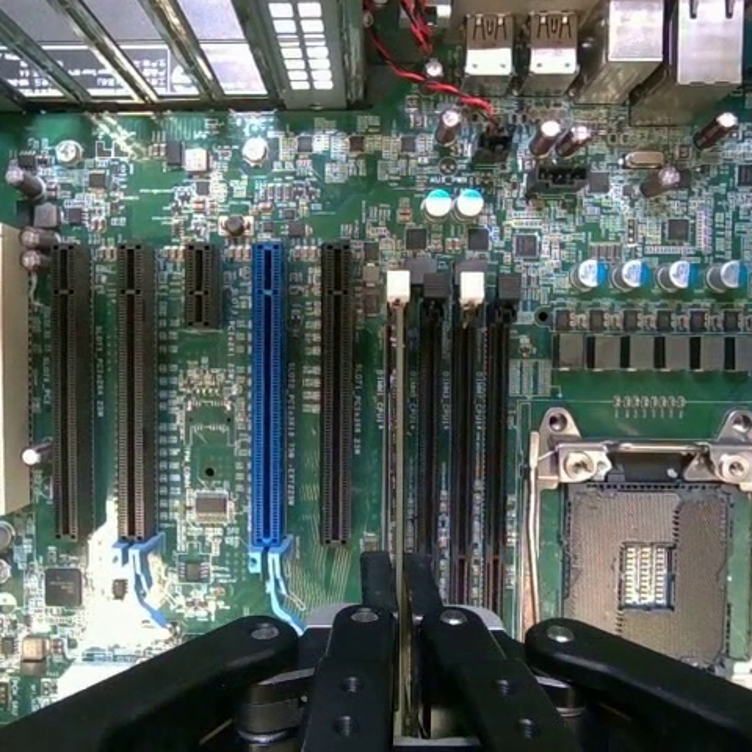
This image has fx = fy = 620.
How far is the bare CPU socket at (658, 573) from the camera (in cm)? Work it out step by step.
Actual span ≈ 5.7 cm
Edges: (568, 572), (751, 575)
Span in the image = √((751 − 568)² + (575 − 572)²) = 183 px
Distance = focal length × actual span / span in the image = 620 × 5.7 / 183 = 19.3 cm
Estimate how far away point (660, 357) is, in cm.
18.2
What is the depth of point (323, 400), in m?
0.188
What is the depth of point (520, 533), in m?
0.189
